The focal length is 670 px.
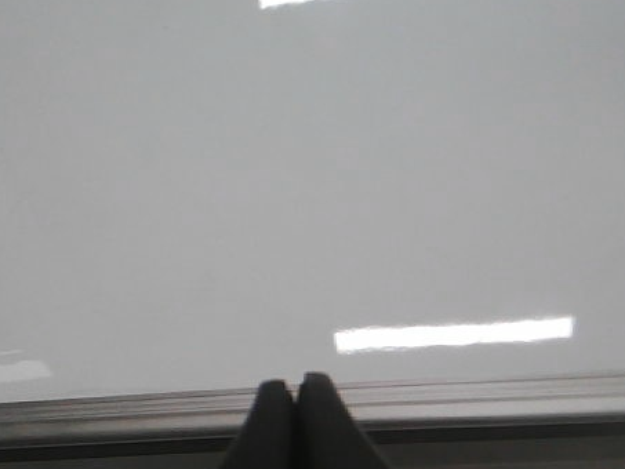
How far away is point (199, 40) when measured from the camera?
0.351 metres

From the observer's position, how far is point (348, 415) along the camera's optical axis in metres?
0.098

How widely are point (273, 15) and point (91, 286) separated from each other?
0.165 m

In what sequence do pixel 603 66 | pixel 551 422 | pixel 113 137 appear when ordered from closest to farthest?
pixel 551 422 → pixel 603 66 → pixel 113 137

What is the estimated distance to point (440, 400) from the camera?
0.990 feet

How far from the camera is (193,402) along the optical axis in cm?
31.5

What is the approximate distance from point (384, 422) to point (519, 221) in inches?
4.34

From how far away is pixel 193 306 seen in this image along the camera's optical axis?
32.5cm

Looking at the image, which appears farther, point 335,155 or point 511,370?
point 335,155

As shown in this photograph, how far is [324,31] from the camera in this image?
0.342 metres

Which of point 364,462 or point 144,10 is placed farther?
point 144,10

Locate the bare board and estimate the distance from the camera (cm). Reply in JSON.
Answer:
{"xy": [265, 175], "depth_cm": 33.2}

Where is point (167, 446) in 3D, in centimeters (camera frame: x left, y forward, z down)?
(6.8, 31.7, 10.0)

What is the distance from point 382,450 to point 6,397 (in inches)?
7.26

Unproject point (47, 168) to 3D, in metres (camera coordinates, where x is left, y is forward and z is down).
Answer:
(0.138, 0.350, -0.034)

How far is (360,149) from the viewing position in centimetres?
32.8

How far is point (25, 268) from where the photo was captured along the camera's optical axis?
341 millimetres

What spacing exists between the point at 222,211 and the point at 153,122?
0.201 feet
